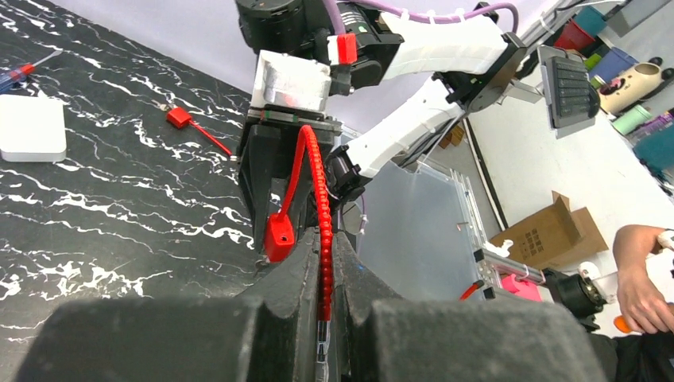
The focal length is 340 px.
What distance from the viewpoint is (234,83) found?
31.10 inches

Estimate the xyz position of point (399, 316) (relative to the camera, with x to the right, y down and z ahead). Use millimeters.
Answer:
(7, 12, 33)

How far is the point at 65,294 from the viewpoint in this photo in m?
0.413

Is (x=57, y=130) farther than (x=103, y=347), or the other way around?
(x=57, y=130)

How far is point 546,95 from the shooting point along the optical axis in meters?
0.704

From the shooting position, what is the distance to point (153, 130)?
23.91 inches

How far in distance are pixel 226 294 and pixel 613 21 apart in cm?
361.7

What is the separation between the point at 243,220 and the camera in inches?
23.65

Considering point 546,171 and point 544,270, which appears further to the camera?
point 546,171

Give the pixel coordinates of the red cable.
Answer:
(320,176)

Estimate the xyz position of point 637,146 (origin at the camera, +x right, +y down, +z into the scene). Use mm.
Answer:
(1900, -299, 2104)

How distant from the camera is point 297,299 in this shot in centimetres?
7.3

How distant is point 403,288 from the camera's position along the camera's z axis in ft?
2.330

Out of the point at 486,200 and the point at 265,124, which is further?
the point at 486,200

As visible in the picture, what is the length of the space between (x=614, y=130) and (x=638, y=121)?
0.466 feet

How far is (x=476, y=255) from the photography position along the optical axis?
905 millimetres

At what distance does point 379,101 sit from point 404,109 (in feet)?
1.098

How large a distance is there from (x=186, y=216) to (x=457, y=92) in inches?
17.99
